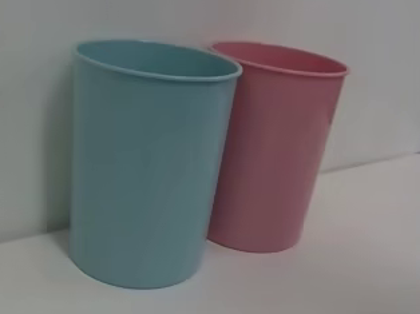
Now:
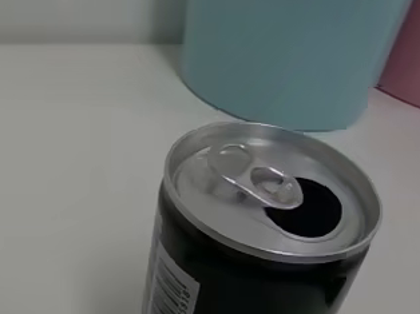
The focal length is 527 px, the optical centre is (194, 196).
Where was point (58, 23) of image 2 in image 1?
out of view
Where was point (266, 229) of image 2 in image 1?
out of view
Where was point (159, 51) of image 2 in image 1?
[52, 238]
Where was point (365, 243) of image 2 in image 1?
out of view
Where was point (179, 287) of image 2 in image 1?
out of view
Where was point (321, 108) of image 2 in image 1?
[170, 269]
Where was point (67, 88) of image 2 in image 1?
out of view
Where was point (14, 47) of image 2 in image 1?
out of view
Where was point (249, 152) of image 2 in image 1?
out of view
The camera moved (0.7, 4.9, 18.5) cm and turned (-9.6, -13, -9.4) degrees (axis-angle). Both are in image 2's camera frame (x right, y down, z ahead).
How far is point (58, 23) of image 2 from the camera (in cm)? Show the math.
Same point in image 1: out of view, so can't triangulate
Estimated depth: about 41.4 cm
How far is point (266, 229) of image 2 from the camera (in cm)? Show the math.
Same point in image 1: out of view, so can't triangulate
Estimated depth: about 11.5 cm
